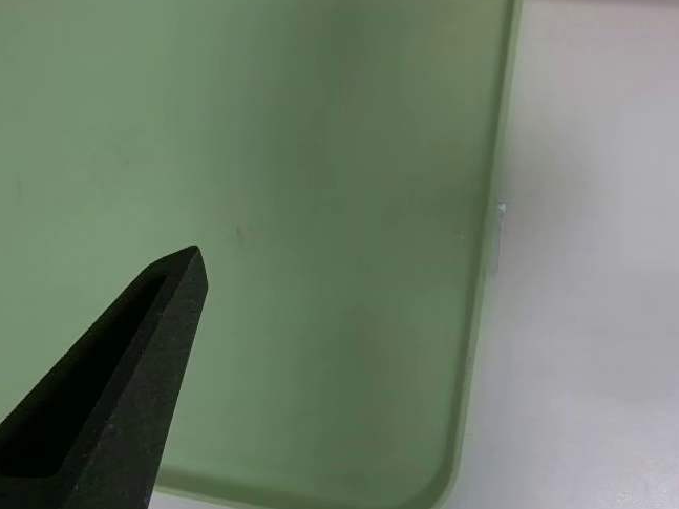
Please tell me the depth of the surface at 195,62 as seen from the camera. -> 316 millimeters
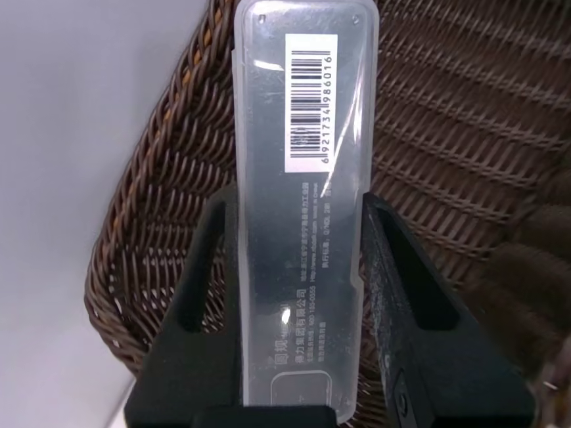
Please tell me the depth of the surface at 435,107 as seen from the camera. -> 242 millimeters
